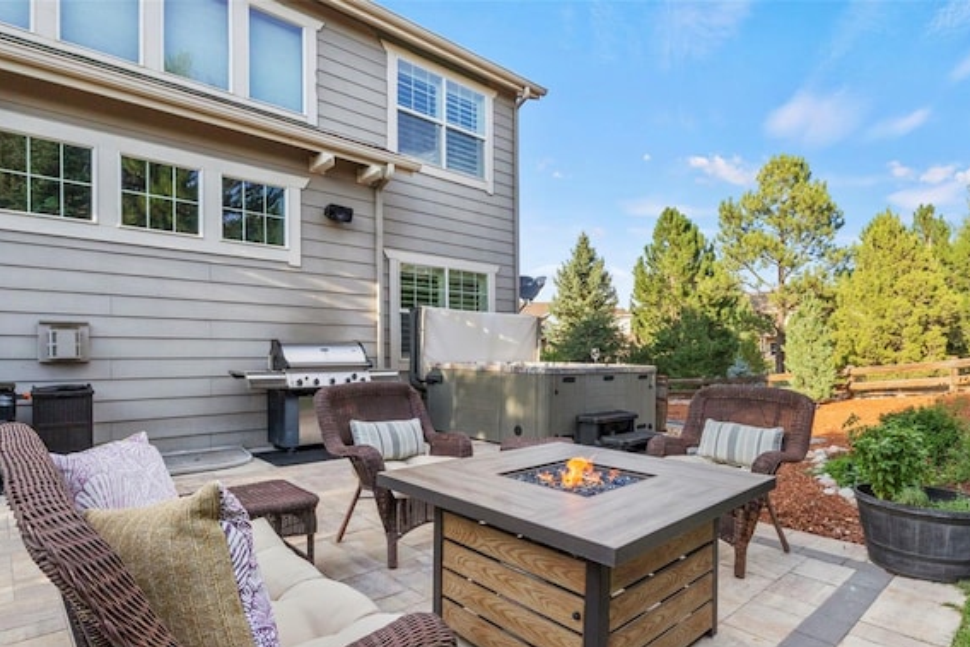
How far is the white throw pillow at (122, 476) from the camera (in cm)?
154.6
